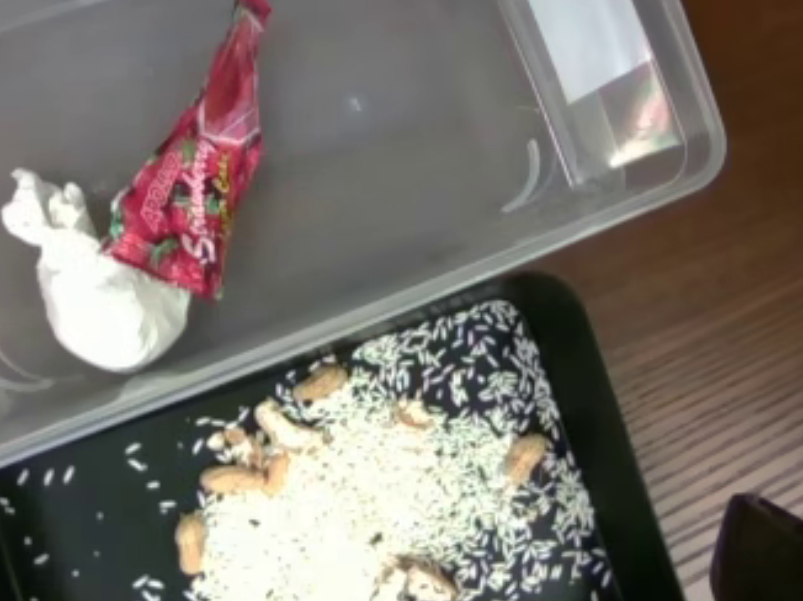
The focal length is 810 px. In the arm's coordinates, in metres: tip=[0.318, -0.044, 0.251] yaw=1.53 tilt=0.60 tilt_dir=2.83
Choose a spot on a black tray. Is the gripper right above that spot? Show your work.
Black tray: at (612, 410)
Spot straight below the gripper: (226, 406)
Gap right in the image: about 0.158 m
Gap up in the image: about -0.001 m
Image right, in the arm's axes = (cos(yaw), sin(yaw)) = (cos(1.53), sin(1.53)) = (0.041, 0.999)
Image up, in the arm's axes = (-sin(yaw), cos(yaw)) = (-0.999, 0.041)
Move = gap right * image right + gap up * image up = 0.158 * (0.041, 0.999) + (-0.001) * (-0.999, 0.041) = (0.007, 0.158) m
Goal = tip + move = (0.318, -0.044) + (0.007, 0.158) = (0.325, 0.114) m
Length of the move = sqrt(0.007^2 + 0.158^2) = 0.158 m
Lined up (within 0.02 m)? 0.158 >= 0.02, so no
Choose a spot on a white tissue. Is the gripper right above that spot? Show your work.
White tissue: at (94, 289)
Spot straight below the gripper: (226, 406)
Gap right in the image: about -0.052 m
Gap up in the image: about 0.045 m
Image right, in the arm's axes = (cos(yaw), sin(yaw)) = (cos(1.53), sin(1.53)) = (0.041, 0.999)
Image up, in the arm's axes = (-sin(yaw), cos(yaw)) = (-0.999, 0.041)
Move = gap right * image right + gap up * image up = -0.052 * (0.041, 0.999) + 0.045 * (-0.999, 0.041) = (-0.047, -0.050) m
Goal = tip + move = (0.318, -0.044) + (-0.047, -0.050) = (0.271, -0.094) m
Length of the move = sqrt((-0.047)^2 + (-0.050)^2) = 0.069 m
Lined up (within 0.02 m)? 0.069 >= 0.02, so no
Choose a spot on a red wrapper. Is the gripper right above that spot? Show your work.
Red wrapper: at (195, 166)
Spot straight below the gripper: (226, 406)
Gap right in the image: about -0.016 m
Gap up in the image: about 0.097 m
Image right, in the arm's axes = (cos(yaw), sin(yaw)) = (cos(1.53), sin(1.53)) = (0.041, 0.999)
Image up, in the arm's axes = (-sin(yaw), cos(yaw)) = (-0.999, 0.041)
Move = gap right * image right + gap up * image up = -0.016 * (0.041, 0.999) + 0.097 * (-0.999, 0.041) = (-0.098, -0.012) m
Goal = tip + move = (0.318, -0.044) + (-0.098, -0.012) = (0.220, -0.056) m
Length of the move = sqrt((-0.098)^2 + (-0.012)^2) = 0.099 m
Lined up (within 0.02 m)? 0.099 >= 0.02, so no
